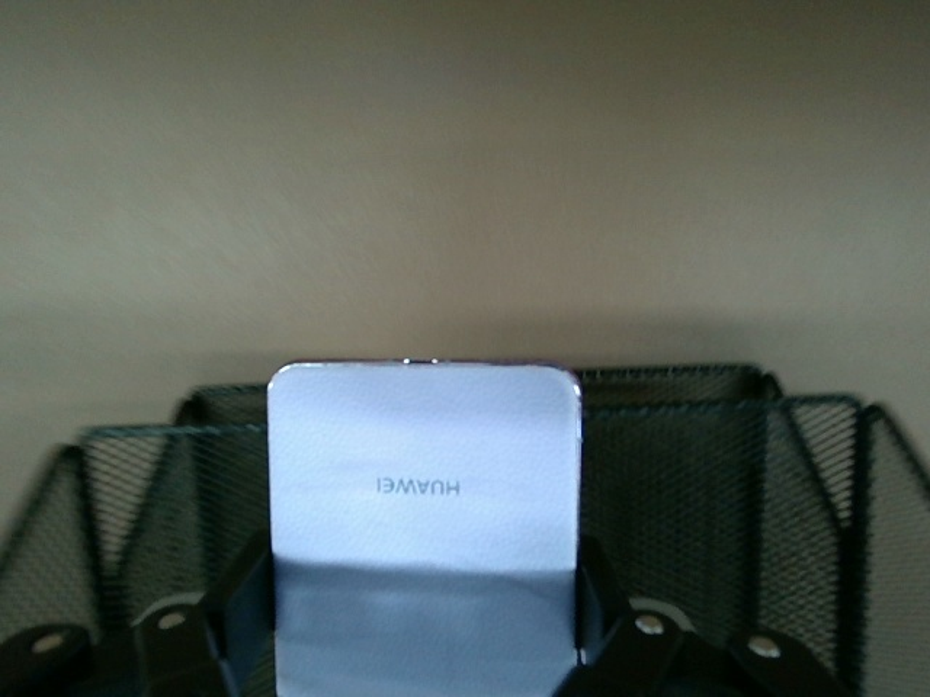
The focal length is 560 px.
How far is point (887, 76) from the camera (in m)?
0.23
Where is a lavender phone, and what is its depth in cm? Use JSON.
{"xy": [425, 478], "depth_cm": 13.0}
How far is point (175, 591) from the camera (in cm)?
21.6
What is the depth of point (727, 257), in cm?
23.3
